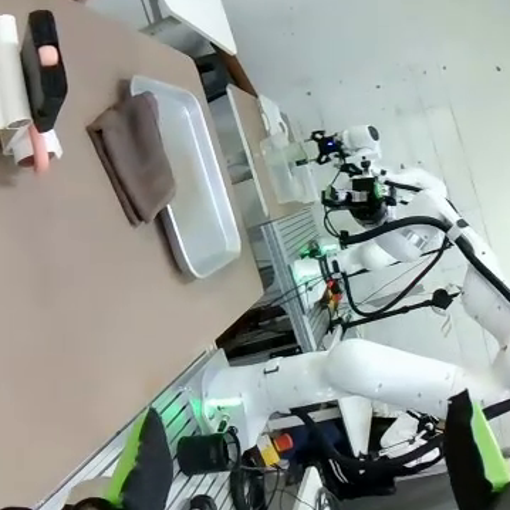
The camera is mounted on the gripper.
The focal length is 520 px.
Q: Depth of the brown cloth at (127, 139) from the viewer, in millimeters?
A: Depth: 744 mm.
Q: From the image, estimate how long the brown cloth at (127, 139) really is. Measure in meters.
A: It comes to about 0.172 m.
